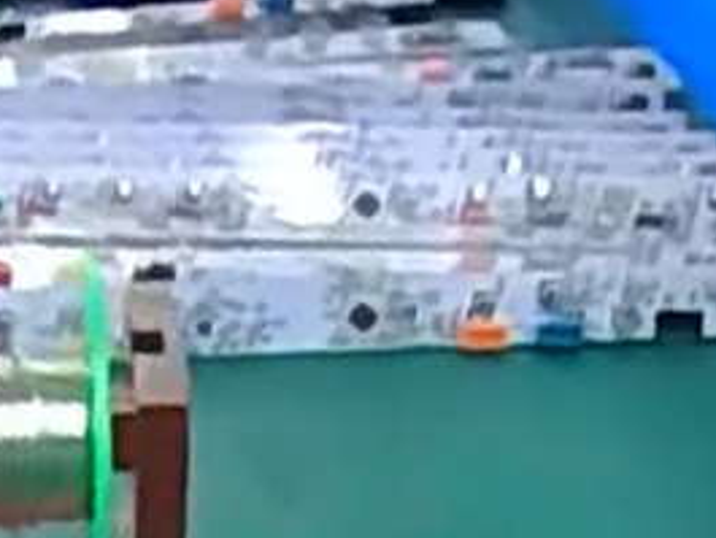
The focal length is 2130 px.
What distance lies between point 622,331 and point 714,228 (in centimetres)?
8.0

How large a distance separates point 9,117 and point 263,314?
6.39 inches

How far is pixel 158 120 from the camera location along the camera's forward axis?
0.719m

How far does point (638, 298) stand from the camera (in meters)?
0.619

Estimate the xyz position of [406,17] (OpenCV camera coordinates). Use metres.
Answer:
(0.020, -0.103, 0.878)

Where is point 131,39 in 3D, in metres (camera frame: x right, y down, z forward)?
(-0.089, -0.090, 0.831)

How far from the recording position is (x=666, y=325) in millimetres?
634

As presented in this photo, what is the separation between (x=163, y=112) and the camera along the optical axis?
0.733 meters

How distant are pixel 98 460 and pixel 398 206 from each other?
304mm

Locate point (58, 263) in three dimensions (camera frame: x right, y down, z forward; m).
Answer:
(-0.088, -0.002, 0.621)

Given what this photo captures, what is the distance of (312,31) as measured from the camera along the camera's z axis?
86.3cm

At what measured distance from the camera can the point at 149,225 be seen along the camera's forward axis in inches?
26.60

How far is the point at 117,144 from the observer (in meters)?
0.702

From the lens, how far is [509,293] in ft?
2.017

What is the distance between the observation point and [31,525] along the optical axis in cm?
40.0
